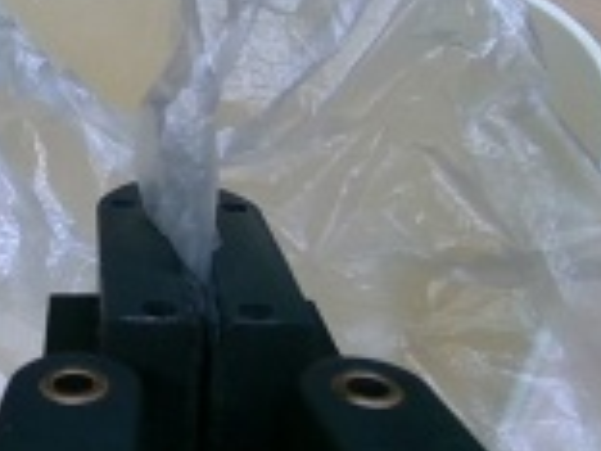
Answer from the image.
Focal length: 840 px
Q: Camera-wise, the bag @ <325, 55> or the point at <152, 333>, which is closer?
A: point at <152, 333>
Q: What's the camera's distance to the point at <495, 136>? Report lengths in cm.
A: 15.8
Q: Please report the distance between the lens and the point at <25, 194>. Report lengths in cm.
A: 13.1
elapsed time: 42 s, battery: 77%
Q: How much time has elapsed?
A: 42 seconds have elapsed.
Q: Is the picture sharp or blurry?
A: It is rather blurry, with soft edges and little fine detail.
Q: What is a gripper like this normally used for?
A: It is used to grasp and hold objects so they can be picked up or moved.
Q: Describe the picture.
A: A black two-fingered gripper pinches a fold of clear, crinkled plastic film that spreads over a pale surface with a curved white rim at the upper right.
